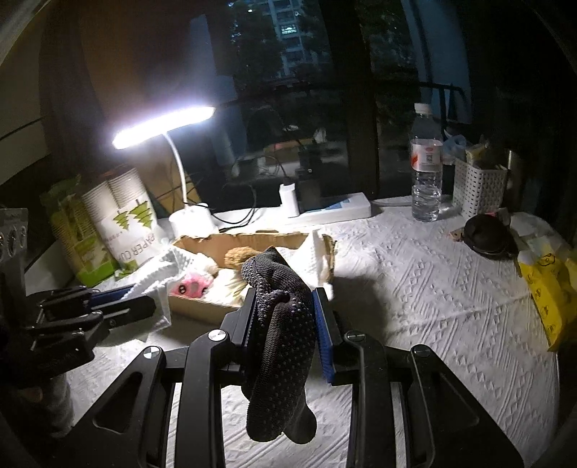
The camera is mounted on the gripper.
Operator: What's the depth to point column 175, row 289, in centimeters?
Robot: Around 26.7 centimeters.
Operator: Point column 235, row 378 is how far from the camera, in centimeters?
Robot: Depth: 6.6 centimeters.
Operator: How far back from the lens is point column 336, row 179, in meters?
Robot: Roughly 0.532 meters.
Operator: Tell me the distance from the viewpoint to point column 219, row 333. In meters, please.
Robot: The depth is 0.078 meters.
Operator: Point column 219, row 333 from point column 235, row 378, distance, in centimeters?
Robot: ~1.9 centimeters
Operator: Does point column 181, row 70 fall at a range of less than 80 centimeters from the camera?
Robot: Yes.
